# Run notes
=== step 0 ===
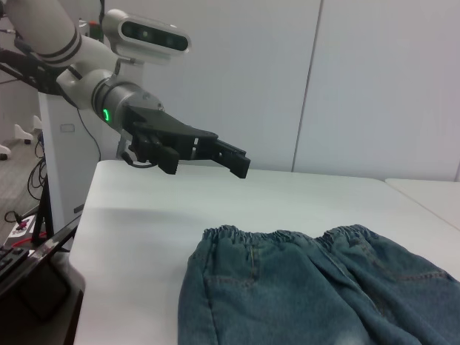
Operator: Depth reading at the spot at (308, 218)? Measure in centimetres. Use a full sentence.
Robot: Relative to the camera, the spot at (308, 218) sits at a depth of 69.8 cm.
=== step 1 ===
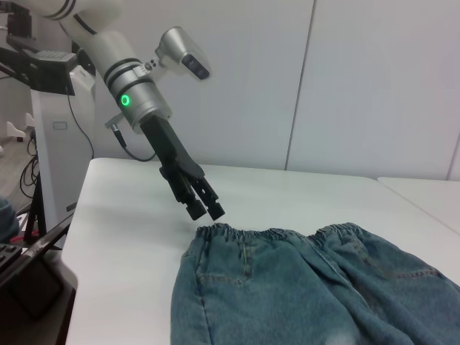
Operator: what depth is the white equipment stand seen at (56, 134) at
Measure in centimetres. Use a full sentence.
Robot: The depth at the white equipment stand seen at (56, 134) is 157.6 cm.
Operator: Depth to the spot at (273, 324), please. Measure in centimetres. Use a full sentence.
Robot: From the viewpoint of this photo, the spot at (273, 324) is 42.2 cm away.
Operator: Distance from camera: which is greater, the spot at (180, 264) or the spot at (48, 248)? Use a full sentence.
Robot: Of the spot at (180, 264) and the spot at (48, 248), the one sitting further away is the spot at (48, 248).
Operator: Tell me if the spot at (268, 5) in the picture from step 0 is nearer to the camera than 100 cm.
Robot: Yes
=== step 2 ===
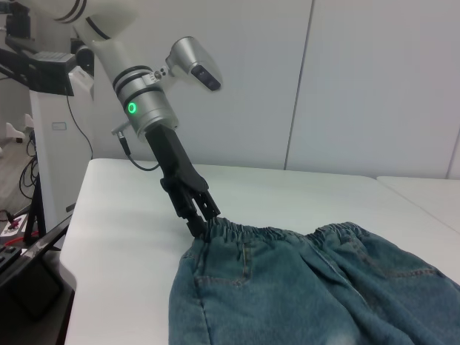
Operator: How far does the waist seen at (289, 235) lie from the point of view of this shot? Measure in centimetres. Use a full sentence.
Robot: The distance between the lens and the waist seen at (289, 235) is 56.2 cm.
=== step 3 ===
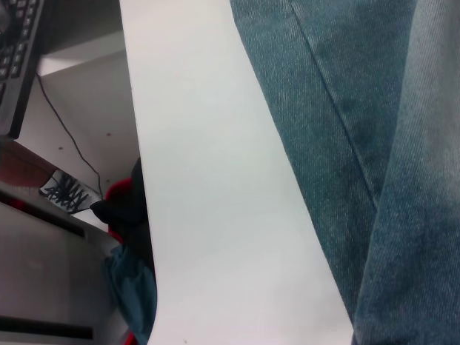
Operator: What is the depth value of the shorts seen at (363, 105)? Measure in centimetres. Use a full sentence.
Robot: The shorts seen at (363, 105) have a depth from the camera of 24.2 cm.
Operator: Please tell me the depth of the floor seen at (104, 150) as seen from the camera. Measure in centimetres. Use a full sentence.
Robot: The distance between the lens and the floor seen at (104, 150) is 86.1 cm.
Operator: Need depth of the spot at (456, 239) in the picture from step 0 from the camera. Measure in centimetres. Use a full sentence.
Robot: The estimated depth of the spot at (456, 239) in the picture from step 0 from the camera is 68.2 cm.
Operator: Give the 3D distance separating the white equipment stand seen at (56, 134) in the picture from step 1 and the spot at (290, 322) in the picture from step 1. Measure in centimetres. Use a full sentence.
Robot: The distance of the white equipment stand seen at (56, 134) in the picture from step 1 from the spot at (290, 322) in the picture from step 1 is about 135.5 cm.
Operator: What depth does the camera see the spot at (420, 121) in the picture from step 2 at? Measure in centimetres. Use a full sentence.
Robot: The spot at (420, 121) in the picture from step 2 has a depth from the camera of 93.6 cm.
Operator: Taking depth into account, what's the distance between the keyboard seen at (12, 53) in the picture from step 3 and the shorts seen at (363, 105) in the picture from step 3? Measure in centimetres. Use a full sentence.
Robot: Between the keyboard seen at (12, 53) in the picture from step 3 and the shorts seen at (363, 105) in the picture from step 3, the distance is 57.4 cm.
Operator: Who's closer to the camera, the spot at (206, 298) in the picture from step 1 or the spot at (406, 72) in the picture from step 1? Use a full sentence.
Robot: Between the spot at (206, 298) in the picture from step 1 and the spot at (406, 72) in the picture from step 1, the one closer to the camera is the spot at (206, 298) in the picture from step 1.
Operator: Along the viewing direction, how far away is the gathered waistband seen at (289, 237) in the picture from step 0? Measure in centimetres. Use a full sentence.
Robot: The depth at the gathered waistband seen at (289, 237) in the picture from step 0 is 56.0 cm.
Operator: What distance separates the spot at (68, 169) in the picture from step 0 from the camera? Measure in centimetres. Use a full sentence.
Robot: The distance between the lens and the spot at (68, 169) in the picture from step 0 is 163.7 cm.
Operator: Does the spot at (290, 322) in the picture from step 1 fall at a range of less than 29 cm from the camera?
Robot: No
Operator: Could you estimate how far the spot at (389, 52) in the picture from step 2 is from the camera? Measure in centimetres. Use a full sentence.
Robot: The spot at (389, 52) in the picture from step 2 appears at a camera distance of 86.8 cm.
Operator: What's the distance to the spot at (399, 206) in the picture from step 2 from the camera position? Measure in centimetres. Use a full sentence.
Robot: The distance between the lens and the spot at (399, 206) in the picture from step 2 is 79.7 cm.
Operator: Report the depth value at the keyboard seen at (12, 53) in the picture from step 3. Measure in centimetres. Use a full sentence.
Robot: Seen from the camera, the keyboard seen at (12, 53) in the picture from step 3 lies at a depth of 64.9 cm.
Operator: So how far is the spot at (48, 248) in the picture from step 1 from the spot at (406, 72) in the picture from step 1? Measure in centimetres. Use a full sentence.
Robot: In the real scene, the spot at (48, 248) in the picture from step 1 and the spot at (406, 72) in the picture from step 1 are separated by 74.0 cm, point to point.
